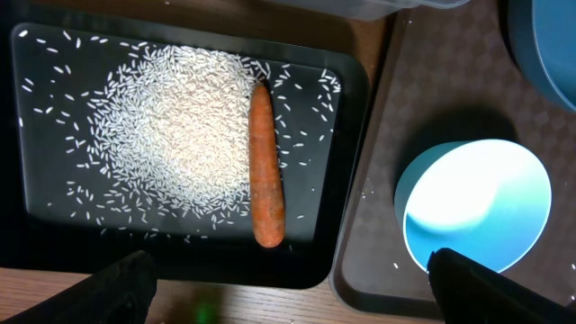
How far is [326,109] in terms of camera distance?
239mm

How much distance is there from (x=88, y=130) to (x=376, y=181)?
9.50 inches

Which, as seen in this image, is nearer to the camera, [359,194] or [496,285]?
[496,285]

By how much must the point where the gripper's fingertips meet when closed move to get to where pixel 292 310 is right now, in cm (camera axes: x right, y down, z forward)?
(0.3, 11.4, 19.6)

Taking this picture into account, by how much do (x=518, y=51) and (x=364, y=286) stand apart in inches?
9.49

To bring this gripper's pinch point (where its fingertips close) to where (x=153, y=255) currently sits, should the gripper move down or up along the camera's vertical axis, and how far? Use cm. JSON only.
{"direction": "down", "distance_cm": 4.7}

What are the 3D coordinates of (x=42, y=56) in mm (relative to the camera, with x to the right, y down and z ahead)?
(-182, -78, 213)

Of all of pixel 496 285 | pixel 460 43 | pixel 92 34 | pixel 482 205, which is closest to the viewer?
pixel 496 285

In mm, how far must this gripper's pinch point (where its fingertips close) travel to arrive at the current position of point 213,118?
164

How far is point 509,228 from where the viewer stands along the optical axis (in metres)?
0.249

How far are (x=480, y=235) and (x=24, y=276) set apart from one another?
1.353 ft

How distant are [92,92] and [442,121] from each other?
284 mm

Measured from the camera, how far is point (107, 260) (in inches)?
9.61

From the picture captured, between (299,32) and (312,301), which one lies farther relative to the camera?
(312,301)

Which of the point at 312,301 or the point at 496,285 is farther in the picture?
the point at 312,301

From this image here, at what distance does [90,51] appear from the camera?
0.214 metres

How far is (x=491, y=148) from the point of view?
0.751 ft

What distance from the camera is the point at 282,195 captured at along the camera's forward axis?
24.1cm

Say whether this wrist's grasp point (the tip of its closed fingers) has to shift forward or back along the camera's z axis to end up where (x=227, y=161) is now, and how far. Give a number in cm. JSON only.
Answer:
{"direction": "forward", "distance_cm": 14.7}

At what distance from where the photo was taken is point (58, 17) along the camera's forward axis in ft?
0.669

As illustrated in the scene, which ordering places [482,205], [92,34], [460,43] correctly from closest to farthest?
[92,34] → [460,43] → [482,205]

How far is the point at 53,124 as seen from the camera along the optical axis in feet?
0.740

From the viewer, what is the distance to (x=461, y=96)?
24.5 cm

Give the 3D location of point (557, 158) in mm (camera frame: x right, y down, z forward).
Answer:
(248, -3, 268)

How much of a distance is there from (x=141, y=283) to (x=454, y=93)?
258mm

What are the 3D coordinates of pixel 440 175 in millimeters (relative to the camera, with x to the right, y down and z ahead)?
(133, 12, 258)

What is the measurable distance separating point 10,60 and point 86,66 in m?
0.052
